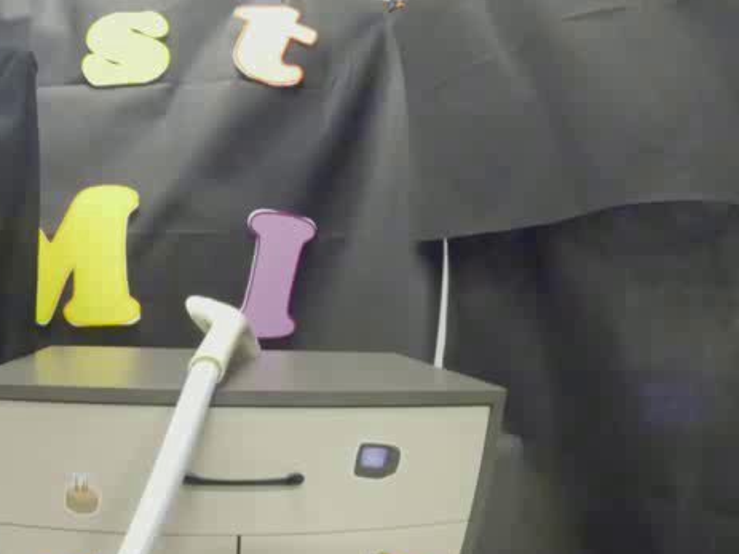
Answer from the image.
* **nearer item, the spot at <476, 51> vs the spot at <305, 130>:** The spot at <476, 51>
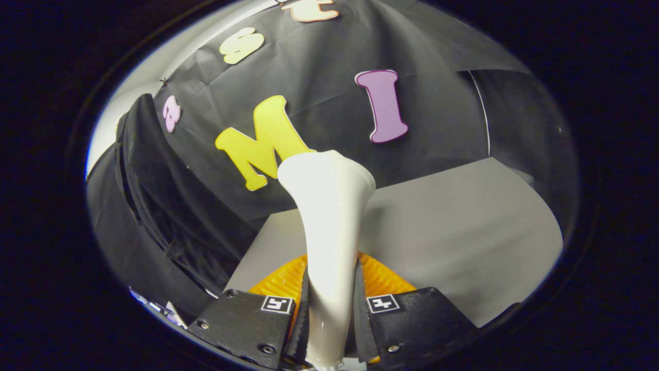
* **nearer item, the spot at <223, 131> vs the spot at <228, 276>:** The spot at <228, 276>
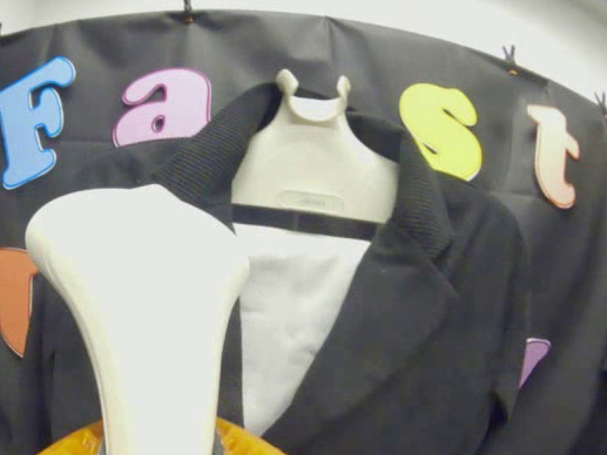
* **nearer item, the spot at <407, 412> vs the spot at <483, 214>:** The spot at <407, 412>
